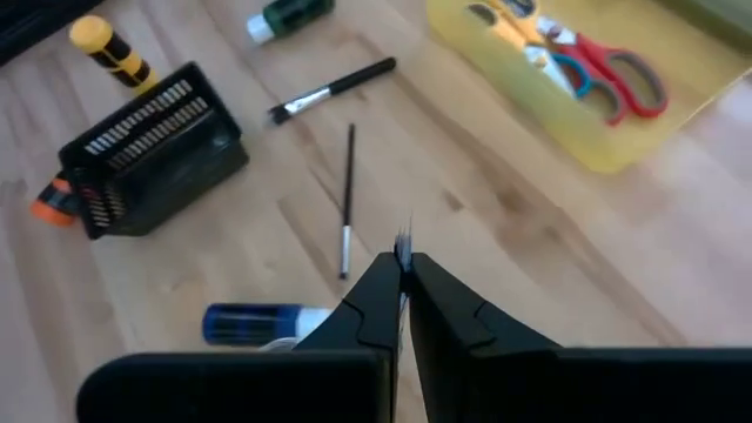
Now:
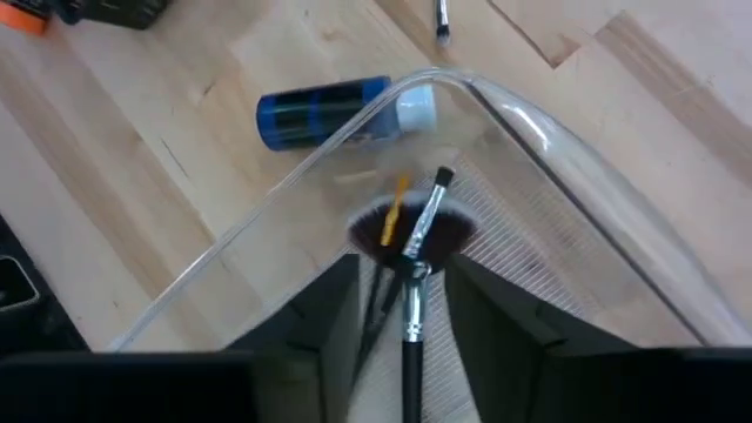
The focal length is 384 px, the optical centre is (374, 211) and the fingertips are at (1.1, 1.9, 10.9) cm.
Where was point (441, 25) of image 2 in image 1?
[342, 272]
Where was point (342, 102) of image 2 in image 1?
[263, 316]
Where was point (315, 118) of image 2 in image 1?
[243, 327]
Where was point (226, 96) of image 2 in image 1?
[188, 293]
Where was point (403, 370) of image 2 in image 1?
out of view
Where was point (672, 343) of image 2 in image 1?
out of view
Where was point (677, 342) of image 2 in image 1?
out of view
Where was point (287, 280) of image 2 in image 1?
out of view
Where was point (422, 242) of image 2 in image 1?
out of view
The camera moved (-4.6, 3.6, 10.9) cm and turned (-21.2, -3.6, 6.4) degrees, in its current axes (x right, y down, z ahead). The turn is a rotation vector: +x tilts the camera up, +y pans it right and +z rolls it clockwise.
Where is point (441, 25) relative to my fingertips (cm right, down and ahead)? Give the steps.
In image 1: (342, 272)
Lens distortion: small
Without the rotation = (342, 272) rotated by (21.2, 3.6, -6.4) degrees = (365, 130)
Disparity in y = 130 - 25 = 105 px
Pixels from centre = 130 - 211 = -81 px
Depth = (focal length * move down - pixels from centre * move ahead) / disparity = (384 * 3.6 - (-81) * 10.9) / 105 = (1382.4 - (-882.9)) / 105 = 2265.3 / 105 = 21.6 cm
Right of the camera = (x - centre x) * depth / focal length = (441 - 374) * 21.6 / 384 = 3.8 cm
Down from the camera = (y - centre y) * depth / focal length = (25 - 211) * 21.6 / 384 = -10.5 cm
Offset = (right, down, depth) - fingertips = (3.8, -10.5, 21.6) - (1.1, 1.9, 10.9) = (2.7, -12.4, 10.7) cm
Between the fingers? no
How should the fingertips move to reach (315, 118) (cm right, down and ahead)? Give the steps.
In image 1: (243, 327)
Lens distortion: small
Without the rotation = (243, 327) rotated by (21.2, 3.6, -6.4) degrees = (280, 193)
Disparity in y = 193 - 118 = 75 px
Pixels from centre = 193 - 211 = -18 px
Depth = (focal length * move down - pixels from centre * move ahead) / disparity = (384 * 3.6 - (-18) * 10.9) / 75 = (1382.4 - (-196.2)) / 75 = 1578.6 / 75 = 21.0 cm
Right of the camera = (x - centre x) * depth / focal length = (315 - 374) * 21.0 / 384 = -3.2 cm
Down from the camera = (y - centre y) * depth / focal length = (118 - 211) * 21.0 / 384 = -5.1 cm
Offset = (right, down, depth) - fingertips = (-3.2, -5.1, 21.0) - (1.1, 1.9, 10.9) = (-4.3, -7.0, 10.1) cm
Between the fingers? no
